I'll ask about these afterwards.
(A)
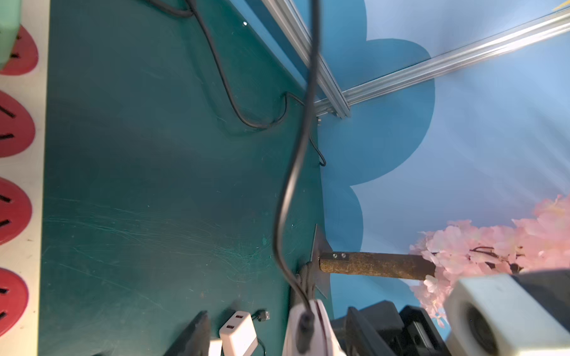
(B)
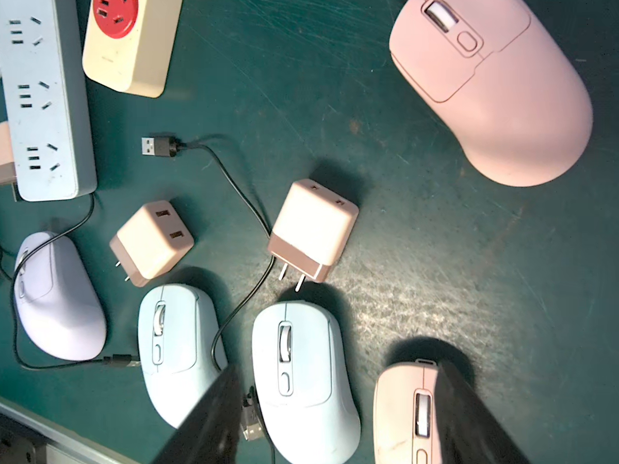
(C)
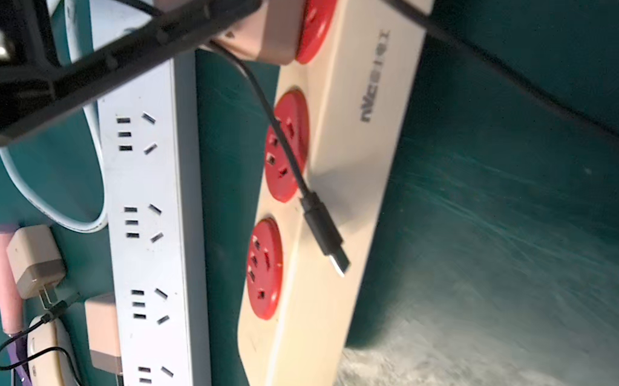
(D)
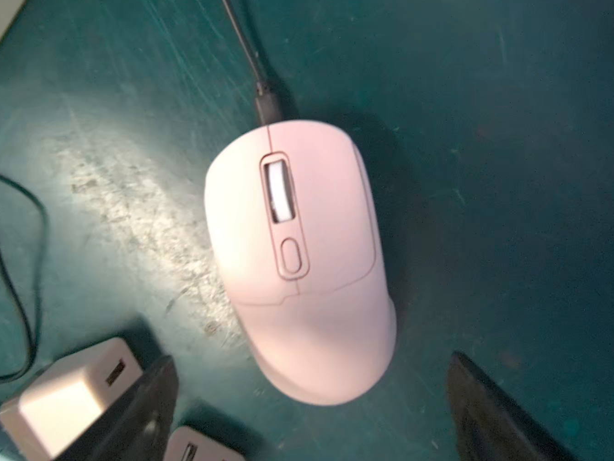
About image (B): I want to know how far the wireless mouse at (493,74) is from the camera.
14.6 centimeters.

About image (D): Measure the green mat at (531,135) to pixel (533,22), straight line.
3.8 centimeters.

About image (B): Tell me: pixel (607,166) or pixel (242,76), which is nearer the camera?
Pixel (607,166).

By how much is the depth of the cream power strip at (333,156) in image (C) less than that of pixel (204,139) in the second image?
11.9 centimeters.

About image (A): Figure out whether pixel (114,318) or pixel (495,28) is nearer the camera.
Pixel (114,318).

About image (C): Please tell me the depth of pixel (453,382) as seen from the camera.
15.7 centimeters.

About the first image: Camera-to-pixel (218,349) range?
23.4 centimeters.

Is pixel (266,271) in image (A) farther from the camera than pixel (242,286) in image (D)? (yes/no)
Yes.

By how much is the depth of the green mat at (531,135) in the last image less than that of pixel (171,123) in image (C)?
7.3 centimeters.

